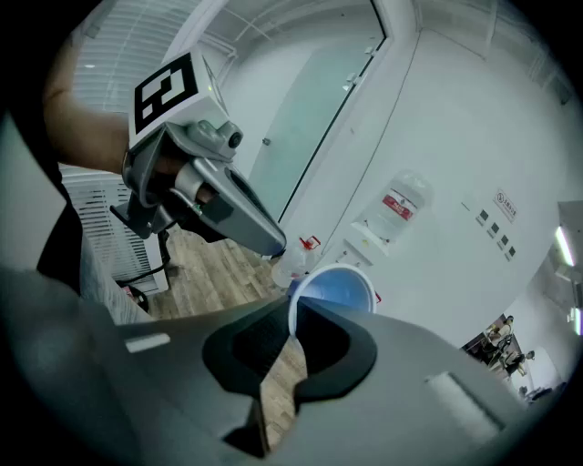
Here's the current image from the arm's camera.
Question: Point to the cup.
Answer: x=338, y=289

